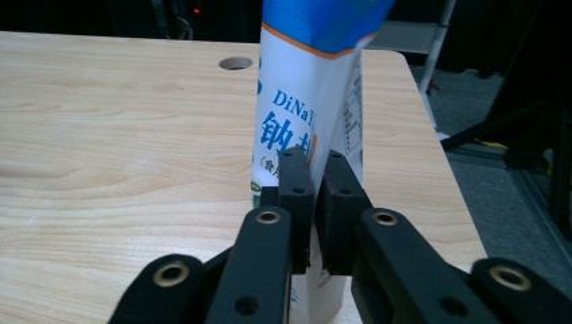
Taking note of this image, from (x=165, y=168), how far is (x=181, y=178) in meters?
0.022

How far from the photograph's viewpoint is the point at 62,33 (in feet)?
4.208

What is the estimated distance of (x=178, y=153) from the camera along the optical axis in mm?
273

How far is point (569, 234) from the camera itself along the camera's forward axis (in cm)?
93.3

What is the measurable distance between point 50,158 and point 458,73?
2099 millimetres

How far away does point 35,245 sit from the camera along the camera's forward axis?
199 millimetres

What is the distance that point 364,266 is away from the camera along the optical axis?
6.9cm

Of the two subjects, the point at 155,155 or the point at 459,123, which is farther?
the point at 459,123

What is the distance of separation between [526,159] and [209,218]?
1331 millimetres

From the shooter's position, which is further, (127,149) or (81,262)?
(127,149)

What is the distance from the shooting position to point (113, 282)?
178mm

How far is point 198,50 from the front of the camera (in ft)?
1.533

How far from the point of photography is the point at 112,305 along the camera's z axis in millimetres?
167

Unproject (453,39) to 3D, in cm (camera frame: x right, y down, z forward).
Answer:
(93.1, -67.4, 160.8)

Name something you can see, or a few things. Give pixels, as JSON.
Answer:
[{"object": "pouch", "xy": [306, 101]}]

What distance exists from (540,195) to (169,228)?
1.323 meters

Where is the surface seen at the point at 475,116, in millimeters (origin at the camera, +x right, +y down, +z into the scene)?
(952, -226, 1459)

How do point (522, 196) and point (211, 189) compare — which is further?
point (522, 196)
